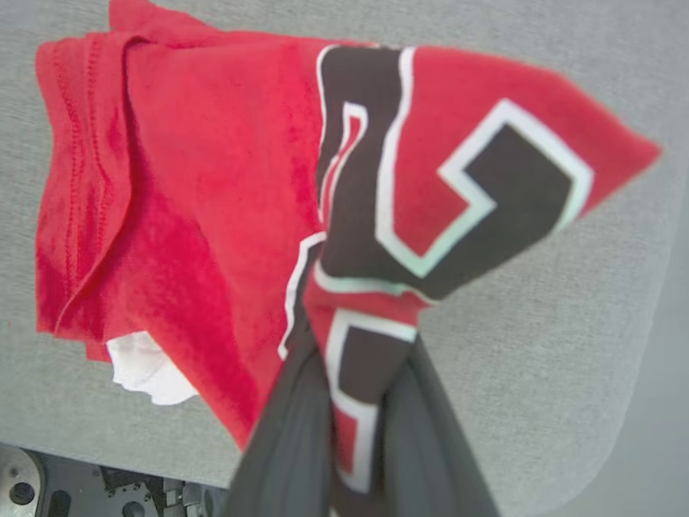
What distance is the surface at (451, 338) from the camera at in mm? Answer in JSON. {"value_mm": 229}
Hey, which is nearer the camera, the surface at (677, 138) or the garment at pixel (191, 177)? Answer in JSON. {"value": "garment at pixel (191, 177)"}
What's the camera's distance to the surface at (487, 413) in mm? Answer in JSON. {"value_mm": 241}
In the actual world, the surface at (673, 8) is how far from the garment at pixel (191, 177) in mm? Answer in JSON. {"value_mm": 321}
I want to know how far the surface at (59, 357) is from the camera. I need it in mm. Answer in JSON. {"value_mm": 210}
